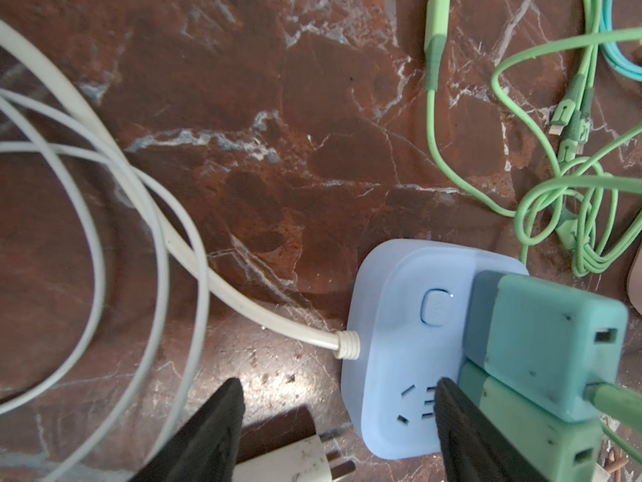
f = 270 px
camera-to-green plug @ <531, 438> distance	9.6 centimetres
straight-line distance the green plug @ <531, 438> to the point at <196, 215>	15.3 centimetres
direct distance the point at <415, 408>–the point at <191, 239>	12.1 centimetres
